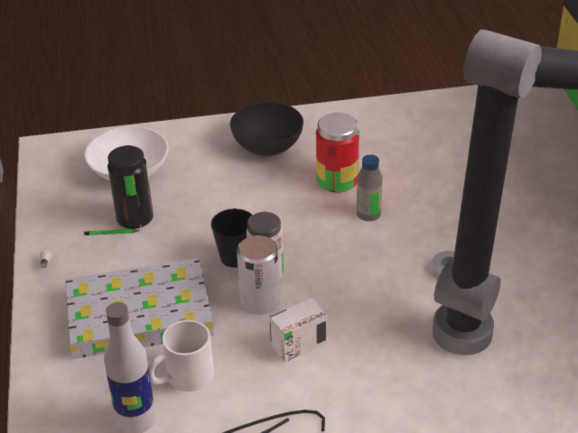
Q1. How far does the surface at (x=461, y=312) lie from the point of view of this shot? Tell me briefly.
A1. The surface at (x=461, y=312) sits 1.65 m from the camera.

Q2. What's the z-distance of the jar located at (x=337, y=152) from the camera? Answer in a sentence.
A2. The depth at the jar located at (x=337, y=152) is 1.94 m.

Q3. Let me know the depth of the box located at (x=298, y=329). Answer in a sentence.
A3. Relative to the camera, the box located at (x=298, y=329) sits at a depth of 1.65 m.

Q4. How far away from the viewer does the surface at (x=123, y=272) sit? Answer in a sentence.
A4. The photo places the surface at (x=123, y=272) at a depth of 1.80 m.

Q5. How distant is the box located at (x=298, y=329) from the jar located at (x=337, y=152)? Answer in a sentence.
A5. The estimated distance from the box located at (x=298, y=329) to the jar located at (x=337, y=152) is 0.41 m.

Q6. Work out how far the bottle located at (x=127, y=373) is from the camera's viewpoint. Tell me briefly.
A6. The bottle located at (x=127, y=373) sits 1.50 m from the camera.

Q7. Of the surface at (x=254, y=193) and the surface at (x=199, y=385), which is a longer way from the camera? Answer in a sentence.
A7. Comparing the surface at (x=254, y=193) with the surface at (x=199, y=385), the object at greater depth is the surface at (x=254, y=193).

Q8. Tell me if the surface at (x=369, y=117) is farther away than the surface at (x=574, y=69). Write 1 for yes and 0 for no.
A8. 1

